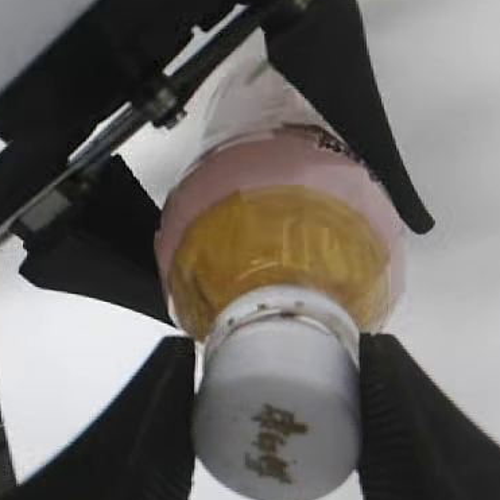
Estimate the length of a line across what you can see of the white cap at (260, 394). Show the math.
Real size ≈ 2.6 cm
Edges: (198, 394), (357, 394)
Apparent size = 357 − 198 = 159 px
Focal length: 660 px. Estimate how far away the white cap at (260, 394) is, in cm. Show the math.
Distance = focal length × real size ÷ apparent size = 660 × 2.6 ÷ 159 = 10.8 cm
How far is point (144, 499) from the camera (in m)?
0.076
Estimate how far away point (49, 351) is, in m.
0.325
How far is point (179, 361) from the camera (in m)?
0.105
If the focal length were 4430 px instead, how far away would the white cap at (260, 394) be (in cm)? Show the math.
Distance = focal length × real size ÷ apparent size = 4430 × 2.6 ÷ 159 = 72.4 cm
